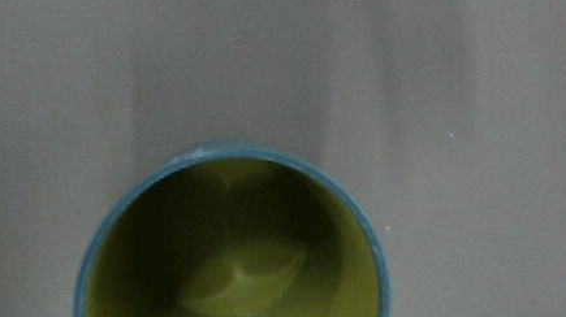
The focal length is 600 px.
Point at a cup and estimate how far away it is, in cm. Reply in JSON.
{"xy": [234, 283], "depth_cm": 25.0}
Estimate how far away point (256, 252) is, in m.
0.25
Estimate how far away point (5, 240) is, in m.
0.25
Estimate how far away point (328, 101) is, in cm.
25.5
